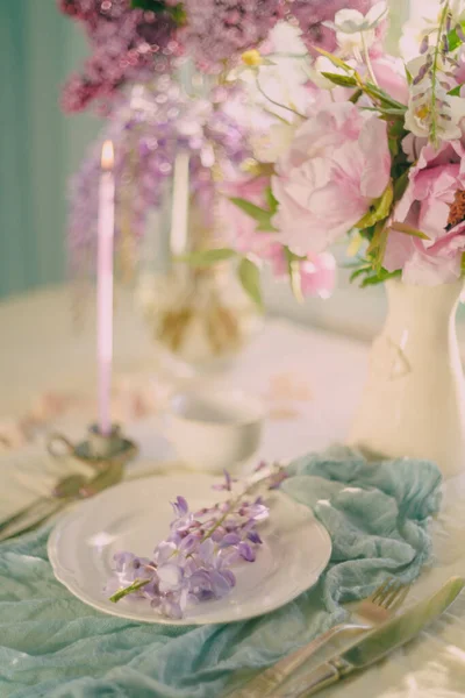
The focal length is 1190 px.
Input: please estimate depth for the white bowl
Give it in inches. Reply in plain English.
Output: Somewhere near 42.1 in.
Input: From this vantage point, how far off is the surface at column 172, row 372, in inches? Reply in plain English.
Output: Roughly 54.9 in from the viewpoint.
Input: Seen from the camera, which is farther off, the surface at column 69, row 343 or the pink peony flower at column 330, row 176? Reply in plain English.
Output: The surface at column 69, row 343, it's more distant.
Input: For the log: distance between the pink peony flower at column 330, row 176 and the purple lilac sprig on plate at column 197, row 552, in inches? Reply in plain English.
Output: ~11.7 in
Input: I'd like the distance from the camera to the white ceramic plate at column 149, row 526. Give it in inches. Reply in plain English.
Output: 37.8 in.
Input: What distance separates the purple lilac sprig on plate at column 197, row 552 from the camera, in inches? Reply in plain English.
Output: I'd estimate 33.7 in.
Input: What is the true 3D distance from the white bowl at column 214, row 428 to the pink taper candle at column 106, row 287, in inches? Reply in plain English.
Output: Somewhere around 6.5 in.
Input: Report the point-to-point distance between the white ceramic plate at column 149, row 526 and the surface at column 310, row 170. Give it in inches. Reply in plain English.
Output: My estimate is 12.2 in.
